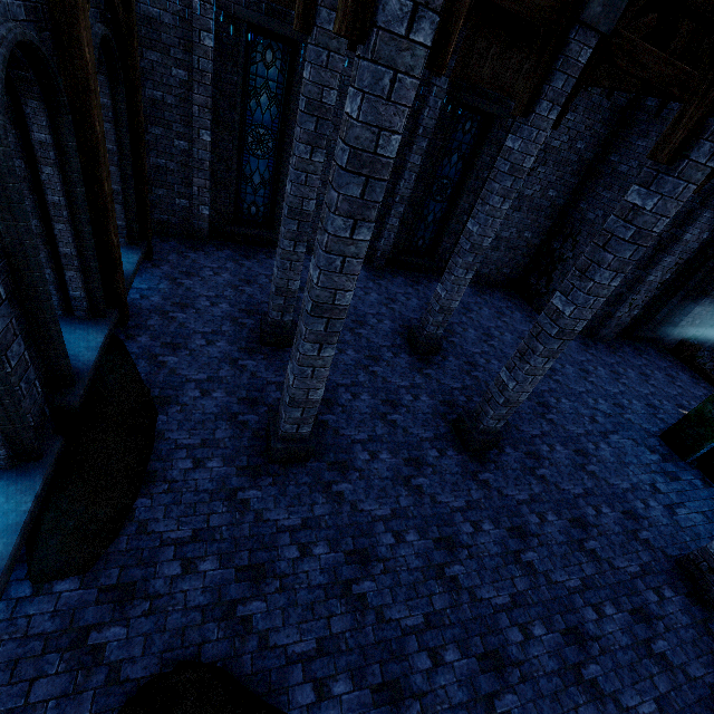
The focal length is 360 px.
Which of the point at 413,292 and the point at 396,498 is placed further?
the point at 413,292

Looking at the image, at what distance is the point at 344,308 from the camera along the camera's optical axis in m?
4.31

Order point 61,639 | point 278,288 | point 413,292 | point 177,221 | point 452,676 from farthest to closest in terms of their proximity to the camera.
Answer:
1. point 413,292
2. point 177,221
3. point 278,288
4. point 452,676
5. point 61,639

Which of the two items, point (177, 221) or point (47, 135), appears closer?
point (47, 135)

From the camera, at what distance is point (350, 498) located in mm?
5898

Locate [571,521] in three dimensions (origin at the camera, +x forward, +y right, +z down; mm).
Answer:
(6816, 4100, 3142)

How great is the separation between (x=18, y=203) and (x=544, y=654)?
8.43 meters

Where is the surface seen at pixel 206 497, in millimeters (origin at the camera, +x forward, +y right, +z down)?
(5266, -2213, 2065)

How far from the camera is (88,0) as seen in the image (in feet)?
16.1

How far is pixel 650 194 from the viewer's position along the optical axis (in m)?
4.49

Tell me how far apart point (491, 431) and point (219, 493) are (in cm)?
519

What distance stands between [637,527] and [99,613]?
911cm

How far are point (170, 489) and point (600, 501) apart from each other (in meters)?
8.18

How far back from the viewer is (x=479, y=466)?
7.21m

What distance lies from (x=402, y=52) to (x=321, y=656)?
6172 mm

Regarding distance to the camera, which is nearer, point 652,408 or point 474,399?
point 474,399

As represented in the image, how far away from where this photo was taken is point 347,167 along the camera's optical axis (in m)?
3.29

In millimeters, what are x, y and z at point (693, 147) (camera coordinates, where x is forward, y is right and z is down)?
(4109, 3872, -2408)

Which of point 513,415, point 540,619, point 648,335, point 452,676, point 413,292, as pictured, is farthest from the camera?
point 648,335

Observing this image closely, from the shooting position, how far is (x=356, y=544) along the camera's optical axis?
535 cm

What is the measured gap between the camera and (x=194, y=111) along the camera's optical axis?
29.2 ft

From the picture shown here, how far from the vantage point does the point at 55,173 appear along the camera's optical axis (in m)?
4.88

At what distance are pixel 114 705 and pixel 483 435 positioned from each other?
6.42m
